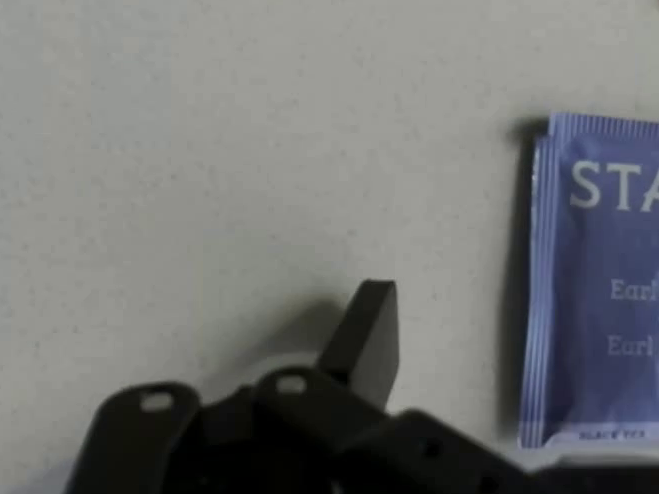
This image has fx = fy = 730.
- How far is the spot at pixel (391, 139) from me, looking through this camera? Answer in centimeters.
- I'd estimate 15.8 cm.
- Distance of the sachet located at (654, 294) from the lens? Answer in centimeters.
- It's 16.4 cm away.
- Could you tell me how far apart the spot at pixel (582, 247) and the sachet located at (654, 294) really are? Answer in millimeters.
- Straight line: 22 mm.
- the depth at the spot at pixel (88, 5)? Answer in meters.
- Somewhere near 0.147 m.
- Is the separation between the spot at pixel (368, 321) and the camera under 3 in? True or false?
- False
